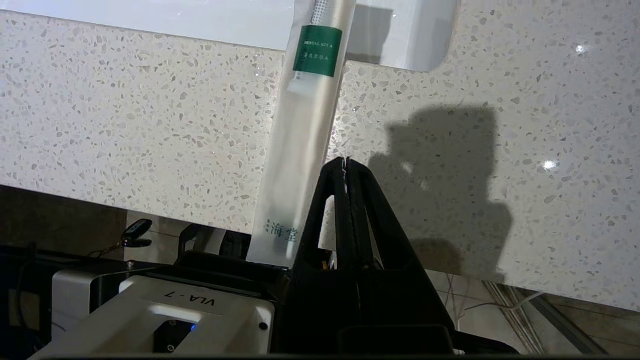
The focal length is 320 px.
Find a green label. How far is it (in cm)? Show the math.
Location: (318, 45)
Opposite edges: (313, 72), (322, 26)
Apparent size = sqrt((322 - 313)^2 + (72 - 26)^2) = 47 px
Physical size: about 2.8 cm
Distance = focal length * physical size / apparent size = 320 * 2.8 / 47 = 19.1 cm
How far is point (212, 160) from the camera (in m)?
0.229
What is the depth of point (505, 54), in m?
0.198
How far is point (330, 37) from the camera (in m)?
0.198
